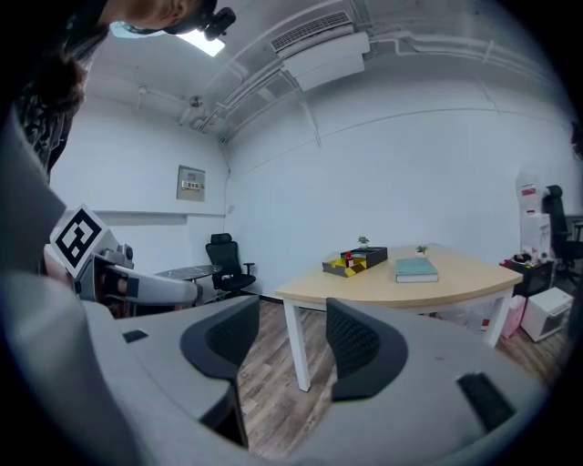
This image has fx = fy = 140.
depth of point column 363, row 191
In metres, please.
Maybe 1.306m.
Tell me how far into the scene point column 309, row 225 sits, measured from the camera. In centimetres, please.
I'd estimate 163.1cm.
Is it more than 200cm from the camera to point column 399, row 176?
no
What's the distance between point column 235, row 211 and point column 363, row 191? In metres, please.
It's about 2.039m.
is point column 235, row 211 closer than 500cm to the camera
yes
